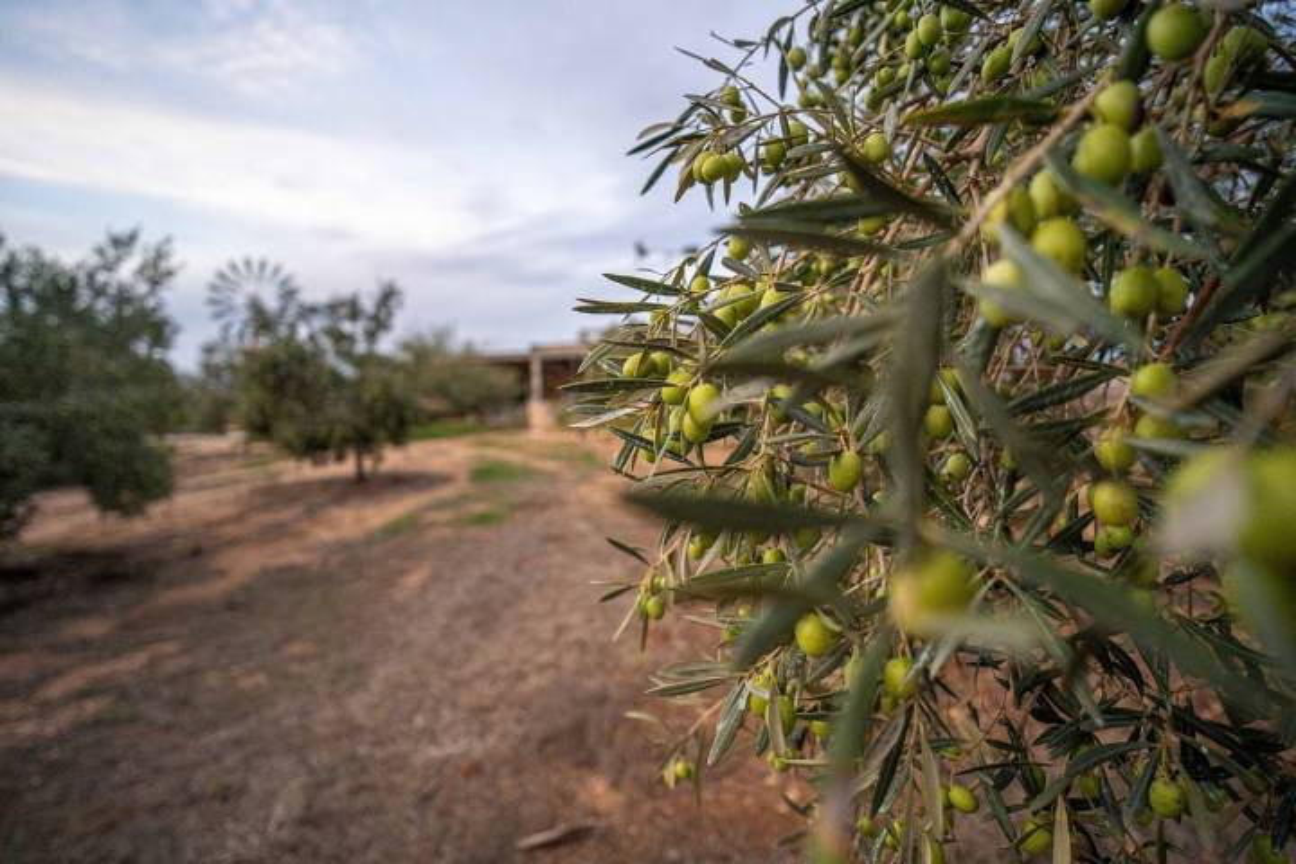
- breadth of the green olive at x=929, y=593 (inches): 0.7
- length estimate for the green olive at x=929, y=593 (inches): 1.0
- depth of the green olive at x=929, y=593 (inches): 8.0
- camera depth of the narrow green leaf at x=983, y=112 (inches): 8.6
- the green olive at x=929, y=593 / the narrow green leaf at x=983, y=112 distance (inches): 5.7
